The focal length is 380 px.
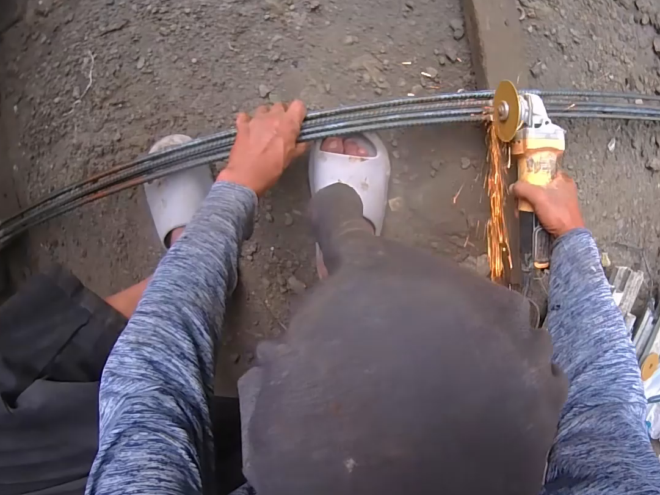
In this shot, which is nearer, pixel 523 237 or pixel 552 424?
pixel 552 424

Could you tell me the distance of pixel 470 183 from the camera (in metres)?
0.58

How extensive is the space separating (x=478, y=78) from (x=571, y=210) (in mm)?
257

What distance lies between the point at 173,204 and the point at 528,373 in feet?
1.77

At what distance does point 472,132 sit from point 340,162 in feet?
0.75

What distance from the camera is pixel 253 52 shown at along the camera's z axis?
52.1 centimetres

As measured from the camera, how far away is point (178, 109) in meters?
0.54

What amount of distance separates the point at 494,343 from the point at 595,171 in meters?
0.72

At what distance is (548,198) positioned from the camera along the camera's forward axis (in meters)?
0.43

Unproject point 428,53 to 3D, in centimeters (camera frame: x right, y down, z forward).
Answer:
(14.2, -31.2, 52.8)

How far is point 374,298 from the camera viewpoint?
0.12 meters

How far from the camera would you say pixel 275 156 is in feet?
1.46

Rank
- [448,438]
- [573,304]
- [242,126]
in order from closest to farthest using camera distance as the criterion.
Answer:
1. [448,438]
2. [573,304]
3. [242,126]

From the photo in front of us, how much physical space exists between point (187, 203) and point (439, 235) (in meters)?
0.41

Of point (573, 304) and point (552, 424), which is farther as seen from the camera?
point (573, 304)

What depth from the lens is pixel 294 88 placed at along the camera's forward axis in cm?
54.8

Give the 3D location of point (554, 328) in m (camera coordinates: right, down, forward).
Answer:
(0.289, 0.107, 0.418)

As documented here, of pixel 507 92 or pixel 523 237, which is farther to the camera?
pixel 523 237

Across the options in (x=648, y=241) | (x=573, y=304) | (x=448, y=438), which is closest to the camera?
(x=448, y=438)

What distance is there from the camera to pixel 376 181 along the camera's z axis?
0.54 metres

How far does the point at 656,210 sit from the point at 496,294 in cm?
88.4

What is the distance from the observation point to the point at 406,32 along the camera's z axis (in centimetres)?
51.6

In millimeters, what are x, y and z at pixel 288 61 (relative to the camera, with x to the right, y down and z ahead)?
(-77, -285, 532)
